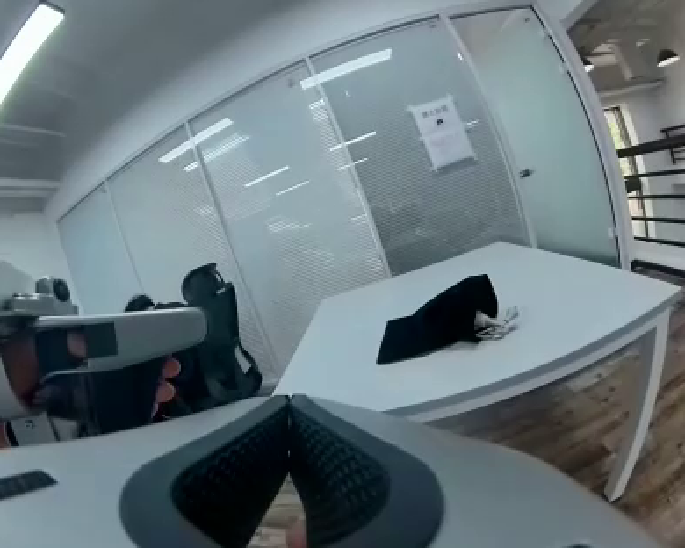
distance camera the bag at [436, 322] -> 0.62 m
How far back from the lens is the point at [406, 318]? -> 0.82 m
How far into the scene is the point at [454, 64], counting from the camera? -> 1.59 m
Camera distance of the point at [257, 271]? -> 1.95 m
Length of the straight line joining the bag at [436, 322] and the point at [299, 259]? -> 1.41 m
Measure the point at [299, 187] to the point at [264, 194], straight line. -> 0.27 m
